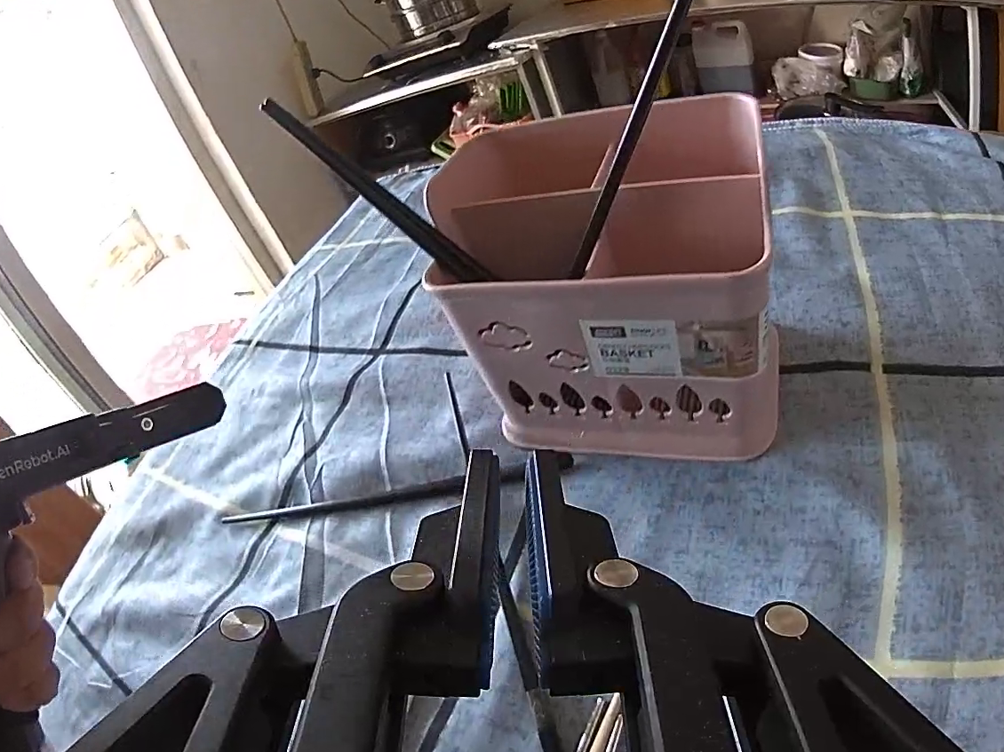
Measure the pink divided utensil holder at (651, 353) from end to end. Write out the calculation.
Real span ≈ 17.0 cm
Edges: (588, 113), (608, 453)
Span in pixels = √((608 − 588)² + (453 − 113)²) = 341 px
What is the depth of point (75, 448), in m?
0.132
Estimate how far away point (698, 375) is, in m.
0.216
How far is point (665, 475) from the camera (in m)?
0.246
